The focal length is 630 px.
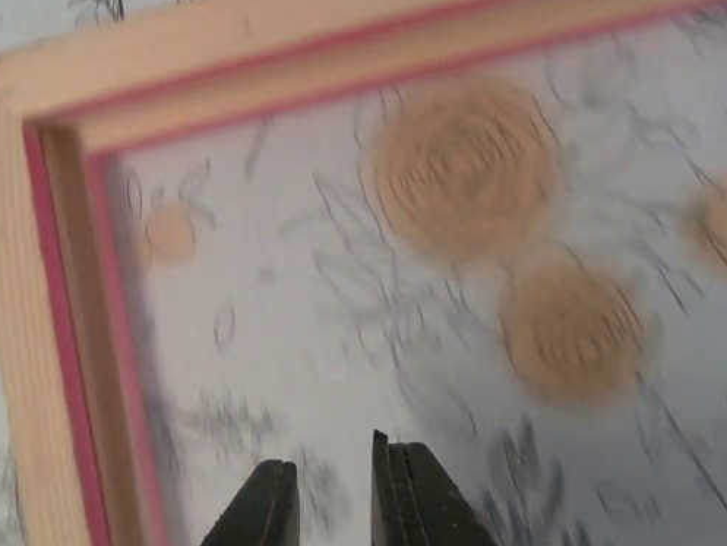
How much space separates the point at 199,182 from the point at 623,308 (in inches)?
3.65

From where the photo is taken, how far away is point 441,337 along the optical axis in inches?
5.18

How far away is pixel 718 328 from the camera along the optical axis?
0.415 ft

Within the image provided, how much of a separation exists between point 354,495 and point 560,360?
0.051 m

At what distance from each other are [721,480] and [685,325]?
31 millimetres

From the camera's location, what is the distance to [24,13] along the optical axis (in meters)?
0.143

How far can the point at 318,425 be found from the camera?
0.134 metres

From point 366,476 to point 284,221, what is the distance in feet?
0.186

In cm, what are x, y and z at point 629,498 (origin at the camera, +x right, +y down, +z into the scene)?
(5.2, 4.5, 12.7)

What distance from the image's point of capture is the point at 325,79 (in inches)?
5.15

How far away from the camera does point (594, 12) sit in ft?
0.415

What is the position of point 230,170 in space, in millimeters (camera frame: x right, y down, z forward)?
(-30, -23, 137)

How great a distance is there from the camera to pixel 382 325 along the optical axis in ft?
0.436

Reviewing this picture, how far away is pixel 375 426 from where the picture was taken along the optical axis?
0.435ft

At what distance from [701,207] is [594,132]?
0.083 ft

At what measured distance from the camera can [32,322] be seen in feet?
0.397

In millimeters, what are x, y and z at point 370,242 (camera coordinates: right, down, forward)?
(1, -7, 134)

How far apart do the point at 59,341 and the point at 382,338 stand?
6.6 cm
